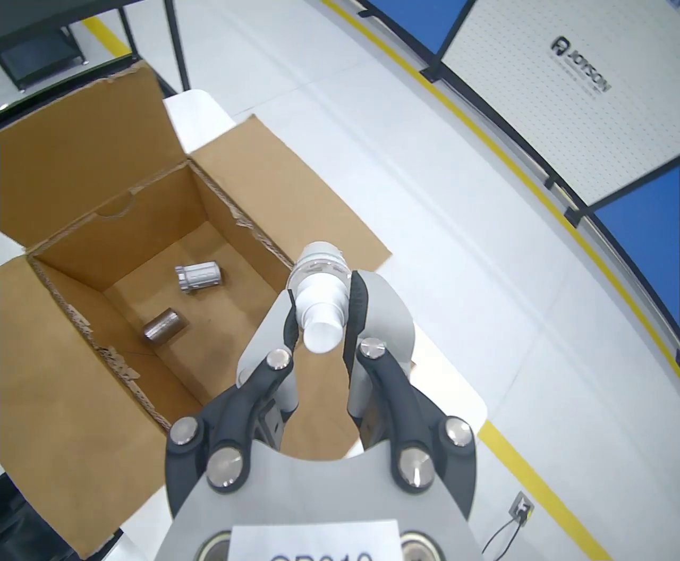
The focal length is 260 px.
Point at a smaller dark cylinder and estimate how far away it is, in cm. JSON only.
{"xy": [164, 326], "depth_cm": 38.9}
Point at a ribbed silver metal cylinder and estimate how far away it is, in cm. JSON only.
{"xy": [197, 276], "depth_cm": 41.4}
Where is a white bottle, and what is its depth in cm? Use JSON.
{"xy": [319, 270], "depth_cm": 12.3}
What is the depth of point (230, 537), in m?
0.05
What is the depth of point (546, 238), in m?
1.60
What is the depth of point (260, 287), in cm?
47.1
